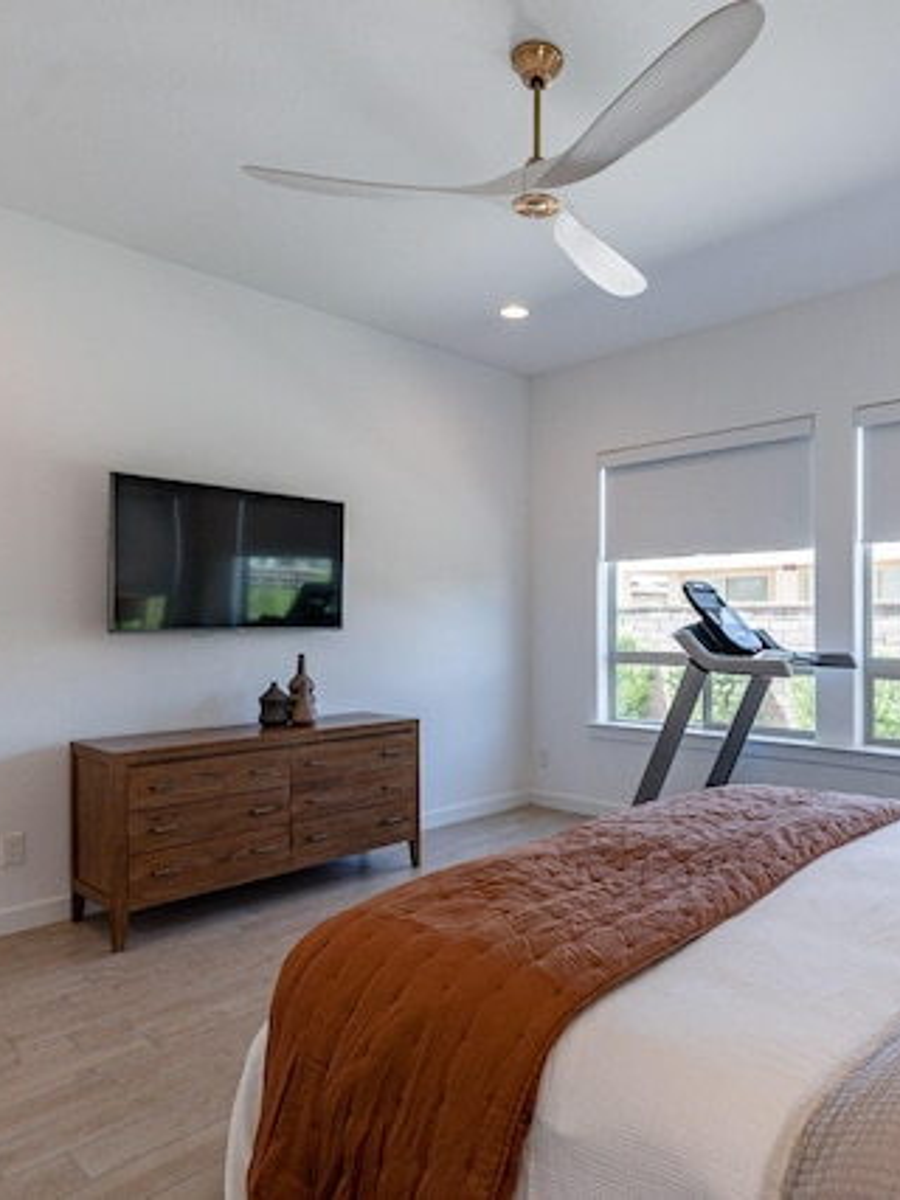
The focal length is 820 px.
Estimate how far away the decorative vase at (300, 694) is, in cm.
377.7
